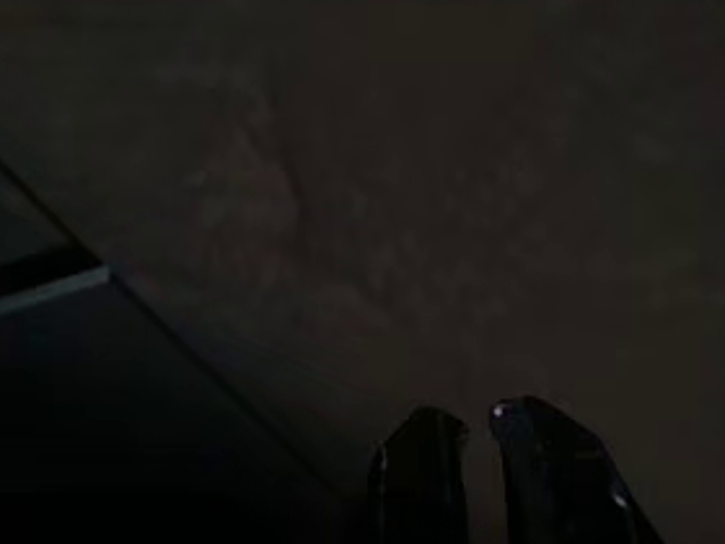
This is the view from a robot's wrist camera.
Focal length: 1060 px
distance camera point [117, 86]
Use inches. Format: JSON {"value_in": 11.7}
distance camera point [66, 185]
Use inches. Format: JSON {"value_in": 13.2}
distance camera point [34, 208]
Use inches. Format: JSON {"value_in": 13.6}
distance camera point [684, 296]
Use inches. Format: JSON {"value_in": 14.9}
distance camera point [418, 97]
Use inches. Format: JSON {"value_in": 11.7}
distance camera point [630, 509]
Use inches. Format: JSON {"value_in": 3.3}
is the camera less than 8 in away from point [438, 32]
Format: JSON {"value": false}
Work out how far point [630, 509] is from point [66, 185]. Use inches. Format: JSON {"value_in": 11.0}
